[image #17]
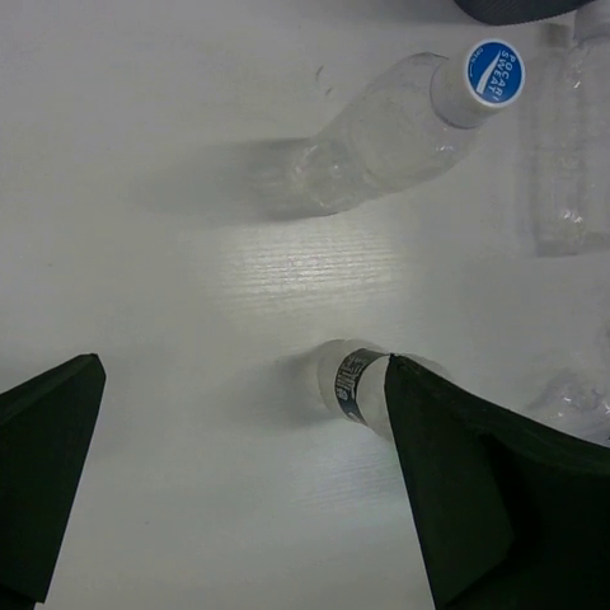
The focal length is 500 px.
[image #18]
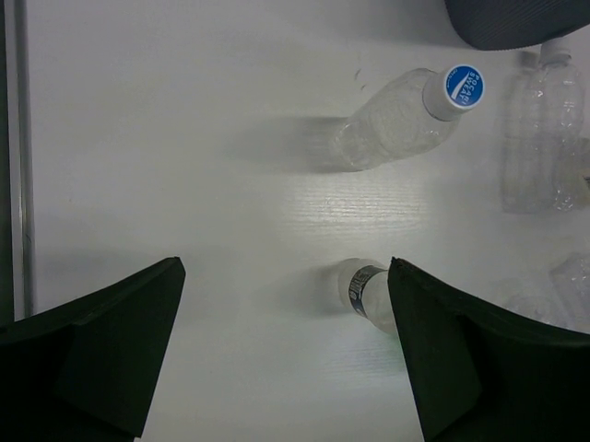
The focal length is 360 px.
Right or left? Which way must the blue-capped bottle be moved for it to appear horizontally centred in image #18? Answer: left
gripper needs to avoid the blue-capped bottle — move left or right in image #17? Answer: left
